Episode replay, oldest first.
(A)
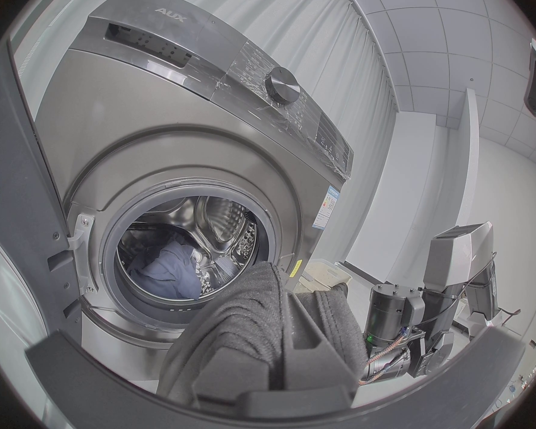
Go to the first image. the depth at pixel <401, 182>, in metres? about 1.85 meters
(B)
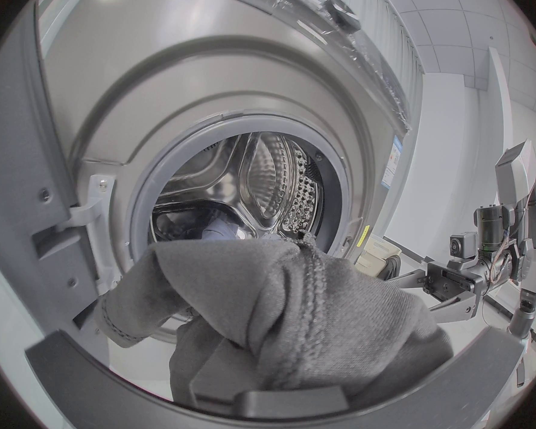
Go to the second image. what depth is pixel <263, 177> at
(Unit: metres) about 0.50 meters
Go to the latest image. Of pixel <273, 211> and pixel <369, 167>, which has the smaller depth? pixel <369, 167>
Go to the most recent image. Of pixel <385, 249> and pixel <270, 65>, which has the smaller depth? pixel <270, 65>
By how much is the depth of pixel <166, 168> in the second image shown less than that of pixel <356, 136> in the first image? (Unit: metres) 1.21 meters
